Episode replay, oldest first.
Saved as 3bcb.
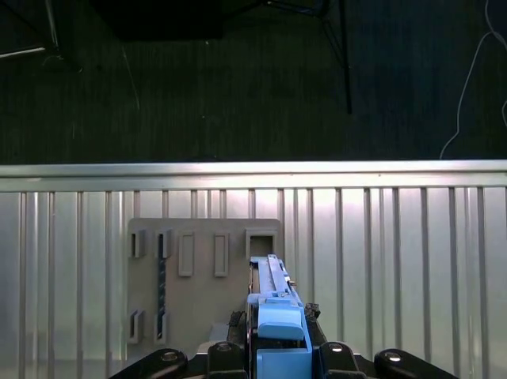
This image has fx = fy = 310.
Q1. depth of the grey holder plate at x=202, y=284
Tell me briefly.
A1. That's 0.42 metres.

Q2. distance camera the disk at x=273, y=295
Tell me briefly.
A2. Close to 0.15 metres.

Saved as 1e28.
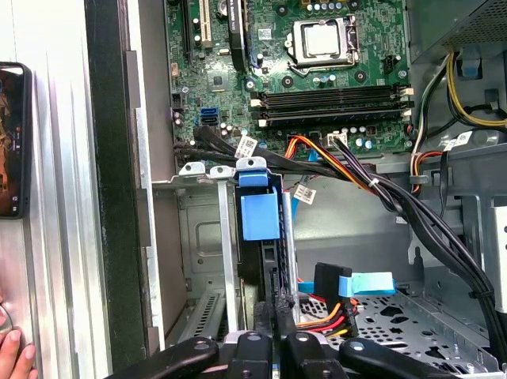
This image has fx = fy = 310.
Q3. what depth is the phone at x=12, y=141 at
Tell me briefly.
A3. It's roughly 0.33 metres from the lens.

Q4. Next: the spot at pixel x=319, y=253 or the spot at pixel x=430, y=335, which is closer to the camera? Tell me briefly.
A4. The spot at pixel x=430, y=335, I think.

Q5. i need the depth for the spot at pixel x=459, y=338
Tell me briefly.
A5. Around 0.22 metres.

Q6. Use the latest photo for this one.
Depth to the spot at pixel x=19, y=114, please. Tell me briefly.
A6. I'd estimate 0.33 metres.

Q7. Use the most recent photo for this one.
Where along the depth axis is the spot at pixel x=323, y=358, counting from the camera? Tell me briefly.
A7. 0.10 metres, roughly.

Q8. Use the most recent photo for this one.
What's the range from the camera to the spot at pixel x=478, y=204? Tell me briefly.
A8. 0.23 metres, roughly.

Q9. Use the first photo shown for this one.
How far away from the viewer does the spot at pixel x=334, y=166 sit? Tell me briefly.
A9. It's 0.43 metres away.

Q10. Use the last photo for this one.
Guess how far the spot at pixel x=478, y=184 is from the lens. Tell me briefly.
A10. Around 0.23 metres.

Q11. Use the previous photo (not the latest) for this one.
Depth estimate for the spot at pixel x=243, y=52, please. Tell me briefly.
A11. Roughly 1.27 metres.

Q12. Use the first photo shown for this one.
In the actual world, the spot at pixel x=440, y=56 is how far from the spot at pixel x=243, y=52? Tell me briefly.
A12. 0.81 metres

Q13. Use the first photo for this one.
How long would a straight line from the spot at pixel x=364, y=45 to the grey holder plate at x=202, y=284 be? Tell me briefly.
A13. I'd say 1.24 metres.

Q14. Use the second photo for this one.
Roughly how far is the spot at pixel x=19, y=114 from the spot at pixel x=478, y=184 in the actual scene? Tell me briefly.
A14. I'd say 0.43 metres.

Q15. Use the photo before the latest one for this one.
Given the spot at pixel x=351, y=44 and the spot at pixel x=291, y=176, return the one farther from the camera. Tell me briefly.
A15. The spot at pixel x=351, y=44 is the farther one.

